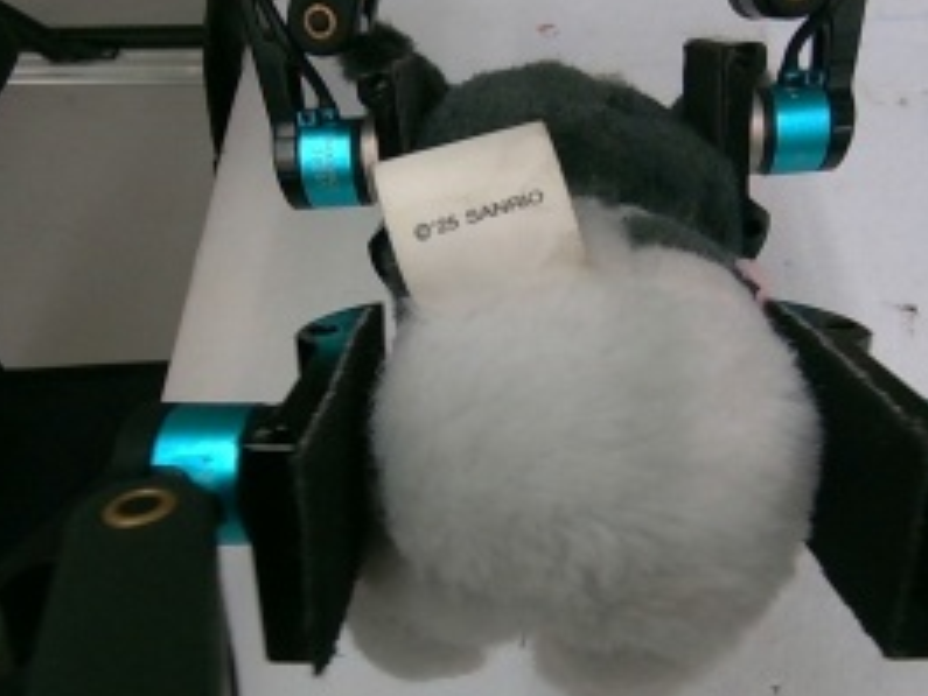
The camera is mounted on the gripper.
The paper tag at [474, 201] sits 8.7 centimetres from the camera.
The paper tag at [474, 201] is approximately 2.1 centimetres in width.
